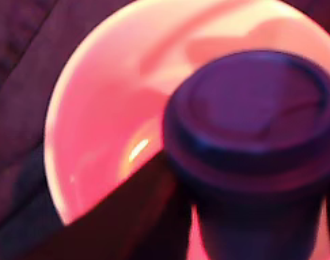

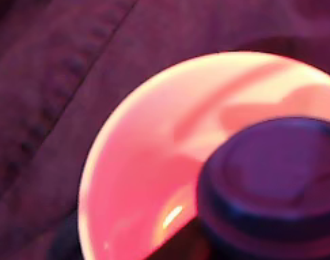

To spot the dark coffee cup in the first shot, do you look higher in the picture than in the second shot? Yes
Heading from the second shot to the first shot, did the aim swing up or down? Down
